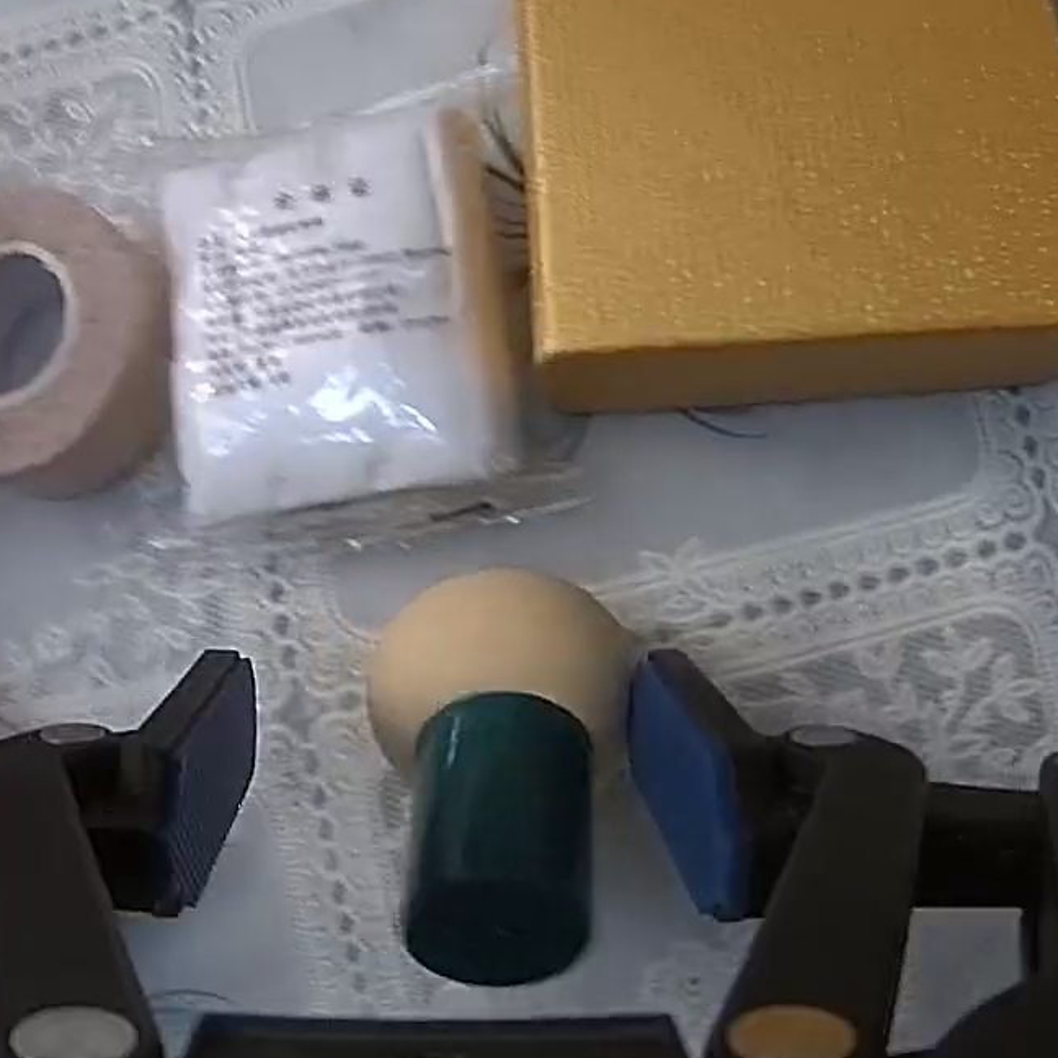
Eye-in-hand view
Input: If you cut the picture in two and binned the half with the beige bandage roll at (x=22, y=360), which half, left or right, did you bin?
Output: Left
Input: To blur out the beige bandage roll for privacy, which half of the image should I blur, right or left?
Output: Left
